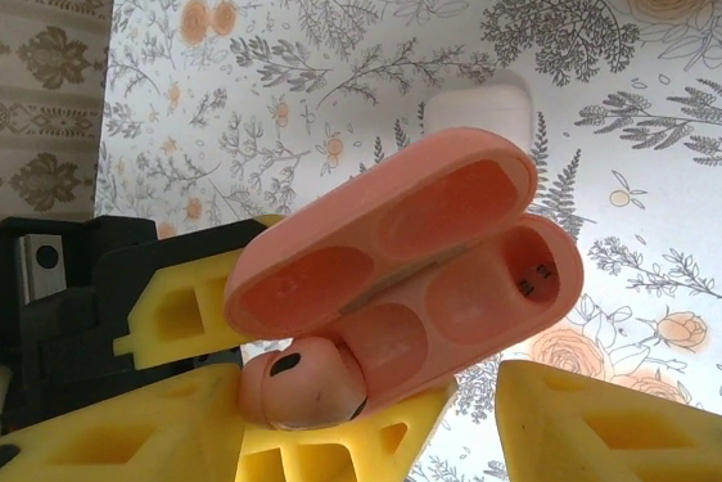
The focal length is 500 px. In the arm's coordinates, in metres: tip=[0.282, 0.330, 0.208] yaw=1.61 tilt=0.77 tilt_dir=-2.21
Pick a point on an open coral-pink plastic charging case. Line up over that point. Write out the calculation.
Open coral-pink plastic charging case: at (464, 258)
Going straight down, the gripper lands at: (371, 384)
Error right in the image ≈ 0.015 m
Error up in the image ≈ 0.023 m
Image right, in the arm's axes = (cos(yaw), sin(yaw)) = (cos(1.61), sin(1.61)) = (-0.039, 0.999)
Image up, in the arm's axes = (-sin(yaw), cos(yaw)) = (-0.999, -0.039)
Move = error right * image right + error up * image up = 0.015 * (-0.039, 0.999) + 0.023 * (-0.999, -0.039) = (-0.024, 0.014) m
New position = tip + move = (0.282, 0.330) + (-0.024, 0.014) = (0.258, 0.344) m
Distance to move = sqrt((-0.024)^2 + 0.014^2) = 0.028 m
Already lined up (within 0.02 m)? 0.028 >= 0.02, so no
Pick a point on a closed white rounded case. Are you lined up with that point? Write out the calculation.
Closed white rounded case: at (477, 107)
Going straight down, the gripper lands at: (371, 384)
Error right in the image ≈ -0.056 m (measured in the arm's xy plane; from this camera angle, the point appears right of the landing spot)
Error up in the image ≈ 0.083 m
Image right, in the arm's axes = (cos(yaw), sin(yaw)) = (cos(1.61), sin(1.61)) = (-0.039, 0.999)
Image up, in the arm's axes = (-sin(yaw), cos(yaw)) = (-0.999, -0.039)
Move = error right * image right + error up * image up = -0.056 * (-0.039, 0.999) + 0.083 * (-0.999, -0.039) = (-0.081, -0.059) m
New position = tip + move = (0.282, 0.330) + (-0.081, -0.059) = (0.201, 0.271) m
Distance to move = sqrt((-0.081)^2 + (-0.059)^2) = 0.100 m
Lined up (within 0.02 m)? 0.100 >= 0.02, so no
